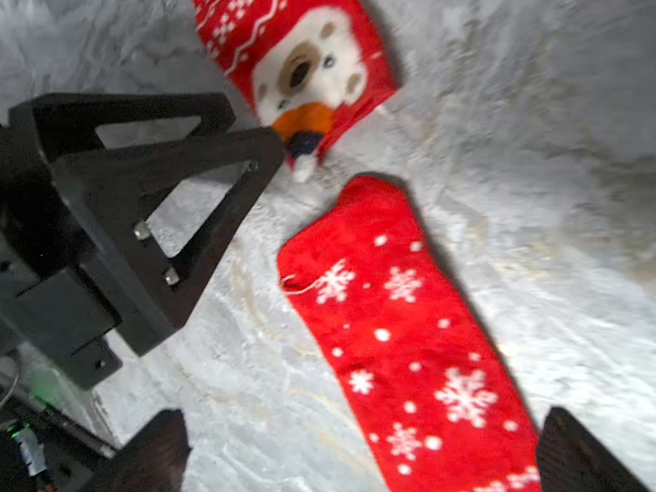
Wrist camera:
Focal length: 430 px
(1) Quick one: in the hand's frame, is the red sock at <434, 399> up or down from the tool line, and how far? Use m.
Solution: down by 0.076 metres
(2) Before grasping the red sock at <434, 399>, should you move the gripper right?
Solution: yes
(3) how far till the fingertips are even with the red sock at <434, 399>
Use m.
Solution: about 0.072 metres
